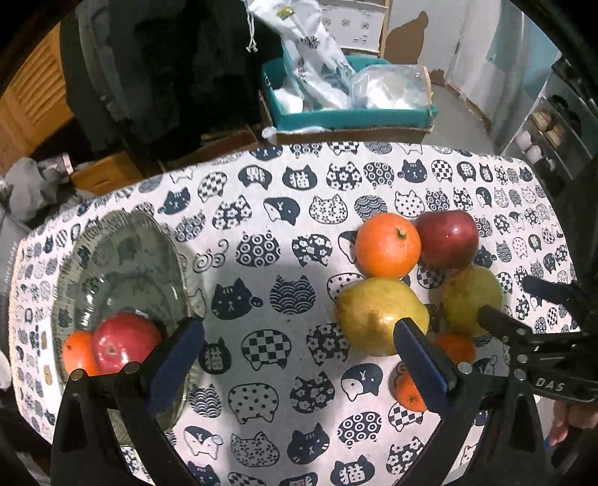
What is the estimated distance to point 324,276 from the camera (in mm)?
211

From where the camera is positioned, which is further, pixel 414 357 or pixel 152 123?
pixel 152 123

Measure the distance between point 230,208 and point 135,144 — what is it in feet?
2.056

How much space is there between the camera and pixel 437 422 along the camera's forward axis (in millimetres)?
146

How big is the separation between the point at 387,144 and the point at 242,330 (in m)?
0.276

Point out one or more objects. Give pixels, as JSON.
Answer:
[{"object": "glass plate", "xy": [123, 262]}]

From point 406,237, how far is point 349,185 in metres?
0.101

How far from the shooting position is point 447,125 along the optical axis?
3.021ft

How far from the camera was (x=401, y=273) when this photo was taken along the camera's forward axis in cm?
18.4

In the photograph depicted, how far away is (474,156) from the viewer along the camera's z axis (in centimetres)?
26.6

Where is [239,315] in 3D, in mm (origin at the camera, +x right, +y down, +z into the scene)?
(-48, 52, 181)

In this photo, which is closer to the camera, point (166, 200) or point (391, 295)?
point (391, 295)

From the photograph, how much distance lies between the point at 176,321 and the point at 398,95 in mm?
549

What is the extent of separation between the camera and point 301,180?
24.9 centimetres

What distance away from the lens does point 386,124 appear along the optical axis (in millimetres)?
378

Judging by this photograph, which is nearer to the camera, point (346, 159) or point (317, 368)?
point (317, 368)

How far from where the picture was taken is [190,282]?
0.676 ft

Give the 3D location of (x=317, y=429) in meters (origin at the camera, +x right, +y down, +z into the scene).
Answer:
(0.017, 0.149, 0.150)
